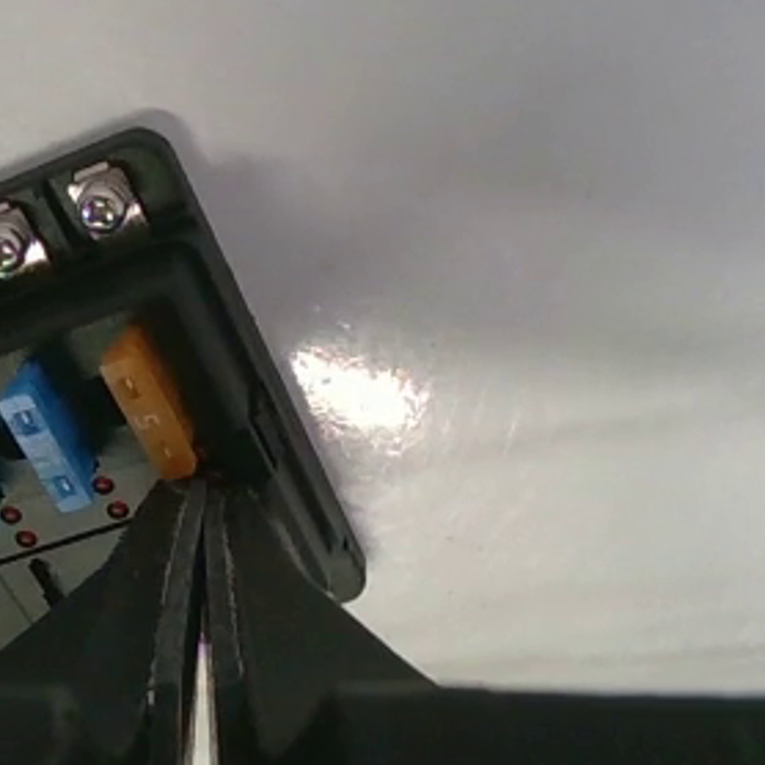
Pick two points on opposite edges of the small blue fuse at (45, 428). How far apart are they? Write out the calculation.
Physical span ~ 2.0 cm
Opposite edges: (16, 378), (89, 504)
Apparent span = sqrt((89 - 16)**2 + (504 - 378)**2) = 146 px
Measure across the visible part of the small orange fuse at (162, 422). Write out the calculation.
Physical span ~ 2.0 cm
Opposite edges: (115, 340), (192, 474)
Apparent span = sqrt((192 - 115)**2 + (474 - 340)**2) = 155 px
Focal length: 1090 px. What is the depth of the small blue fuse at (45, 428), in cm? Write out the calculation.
Distance from the camera = focal length * physical span / apparent span = 1090 * 2.0 / 146 = 14.9 cm
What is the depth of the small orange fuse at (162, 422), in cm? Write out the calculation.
Distance from the camera = focal length * physical span / apparent span = 1090 * 2.0 / 155 = 14.1 cm
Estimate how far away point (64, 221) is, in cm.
14.9
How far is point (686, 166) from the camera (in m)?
0.144
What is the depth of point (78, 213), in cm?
14.7
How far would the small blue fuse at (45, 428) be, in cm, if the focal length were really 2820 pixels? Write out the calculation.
Distance from the camera = focal length * physical span / apparent span = 2820 * 2.0 / 146 = 38.6 cm
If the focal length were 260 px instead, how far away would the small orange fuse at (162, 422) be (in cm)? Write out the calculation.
Distance from the camera = focal length * physical span / apparent span = 260 * 2.0 / 155 = 3.4 cm
